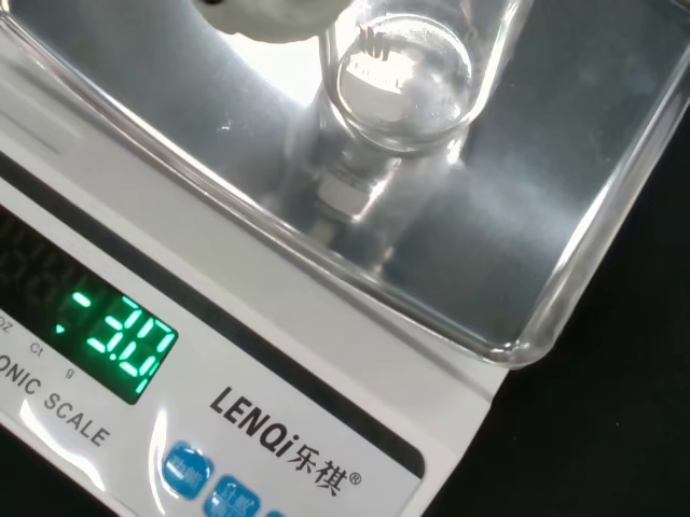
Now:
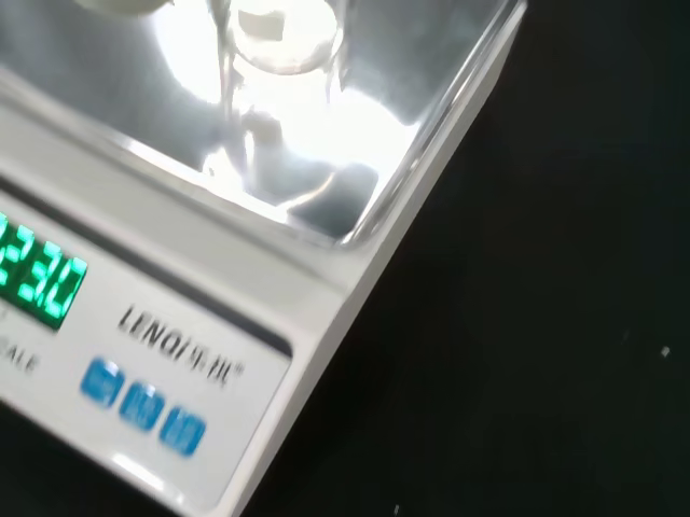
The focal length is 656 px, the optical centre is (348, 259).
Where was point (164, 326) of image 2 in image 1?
[266, 417]
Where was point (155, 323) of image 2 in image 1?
[256, 412]
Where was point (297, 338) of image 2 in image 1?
[429, 454]
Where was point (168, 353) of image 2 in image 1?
[270, 447]
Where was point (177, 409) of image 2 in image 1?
[275, 514]
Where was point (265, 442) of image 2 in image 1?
out of view
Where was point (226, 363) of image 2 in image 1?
[340, 470]
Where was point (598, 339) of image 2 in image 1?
out of view
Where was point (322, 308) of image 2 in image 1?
[463, 417]
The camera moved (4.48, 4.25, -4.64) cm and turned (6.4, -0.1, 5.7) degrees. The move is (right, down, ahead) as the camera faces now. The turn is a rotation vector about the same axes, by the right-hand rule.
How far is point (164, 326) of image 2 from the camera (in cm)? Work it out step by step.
In image 1: (266, 417)
Lens distortion: small
Corrected for the turn = (266, 417) rotated by (-6.4, 0.1, -5.7) degrees = (285, 505)
Parallax in y = 505 − 326 = 179 px
Pixels from centre = 505 − 259 = 246 px
Depth = (focal length × move down − pixels from centre × move ahead) / parallax = (656 × 4.25 − 246 × (-4.64)) / 179 = (2788 − (-1141.44)) / 179 = 3929.44 / 179 = 22.0 cm
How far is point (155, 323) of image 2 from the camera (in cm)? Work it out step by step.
In image 1: (256, 412)
Lens distortion: small
Corrected for the turn = (256, 412) rotated by (-6.4, 0.1, -5.7) degrees = (274, 500)
Parallax in y = 500 − 323 = 177 px
Pixels from centre = 500 − 259 = 241 px
Depth = (focal length × move down − pixels from centre × move ahead) / parallax = (656 × 4.25 − 241 × (-4.64)) / 177 = (2788 − (-1118.24)) / 177 = 3906.24 / 177 = 22.1 cm
